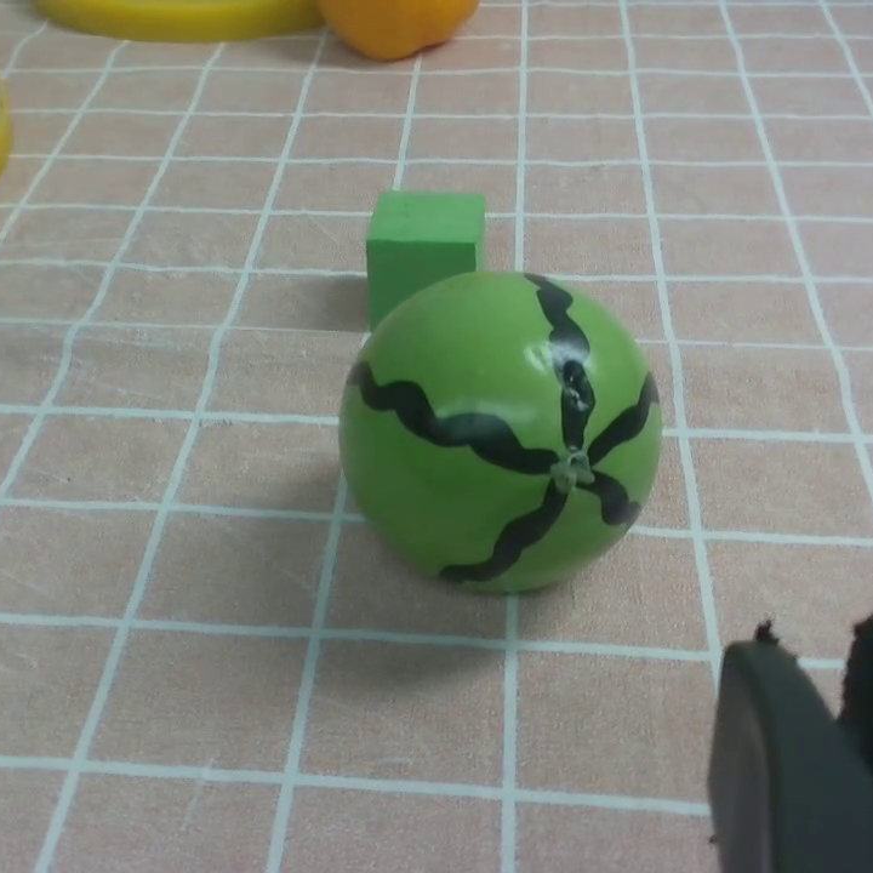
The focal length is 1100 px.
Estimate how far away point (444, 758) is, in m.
0.252
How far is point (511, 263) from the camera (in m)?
0.398
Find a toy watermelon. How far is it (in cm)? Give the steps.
Position in the image: (500, 398)
Edges: (352, 370), (649, 492)
Apparent size = √((649 - 352)² + (492 - 370)²) = 321 px
True size ≈ 7.4 cm
Distance from the camera = focal length · true size / apparent size = 1100 · 7.4 / 321 = 25.4 cm
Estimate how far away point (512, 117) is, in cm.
48.0
